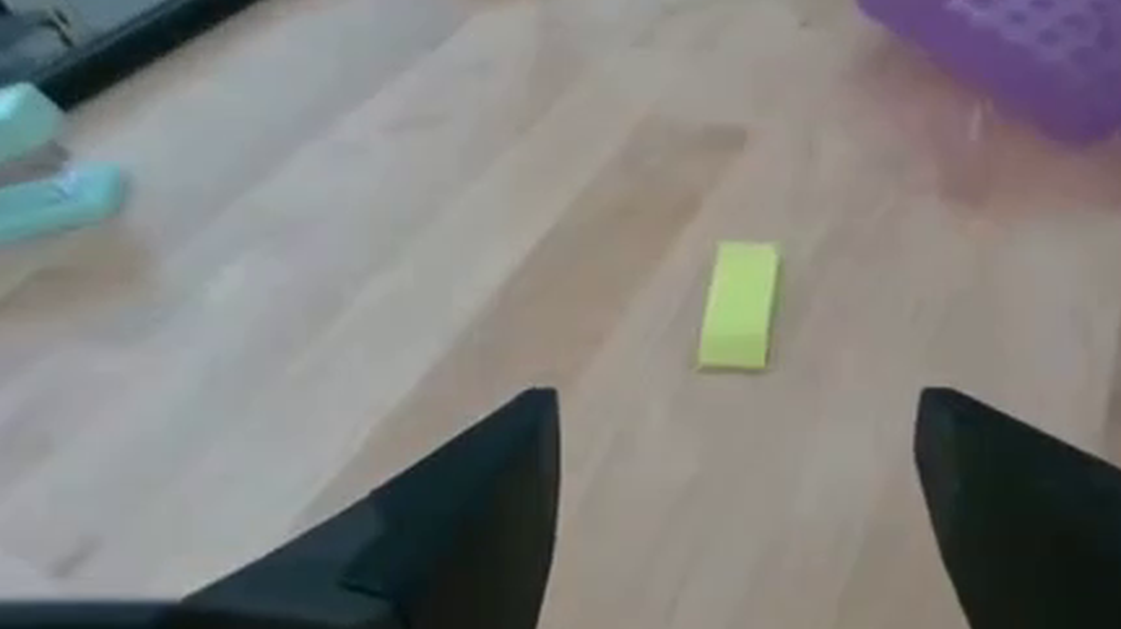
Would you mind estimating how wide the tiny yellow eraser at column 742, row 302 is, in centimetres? 2.3 centimetres
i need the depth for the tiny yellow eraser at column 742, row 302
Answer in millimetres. 264 millimetres
